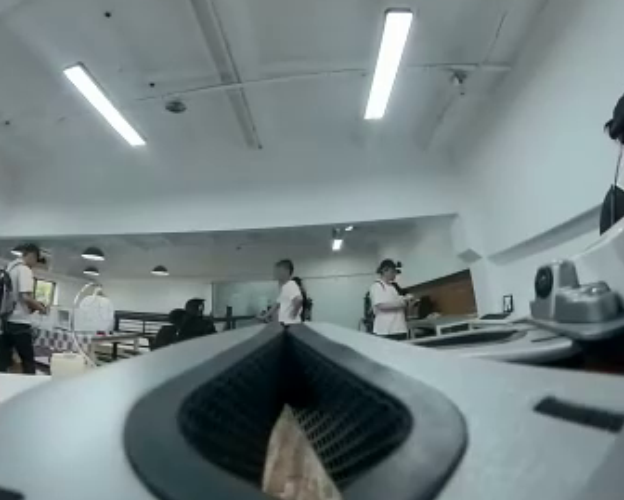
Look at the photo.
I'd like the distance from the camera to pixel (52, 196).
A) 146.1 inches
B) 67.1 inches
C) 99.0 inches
A
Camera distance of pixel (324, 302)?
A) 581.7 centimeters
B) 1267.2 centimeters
A
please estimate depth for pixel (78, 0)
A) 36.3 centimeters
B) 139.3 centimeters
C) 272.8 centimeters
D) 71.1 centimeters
B
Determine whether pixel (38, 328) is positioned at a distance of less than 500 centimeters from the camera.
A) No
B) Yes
B
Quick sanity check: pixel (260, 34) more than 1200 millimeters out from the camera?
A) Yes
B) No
A
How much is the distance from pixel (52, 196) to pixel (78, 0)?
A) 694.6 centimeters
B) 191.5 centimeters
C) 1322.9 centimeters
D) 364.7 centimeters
D
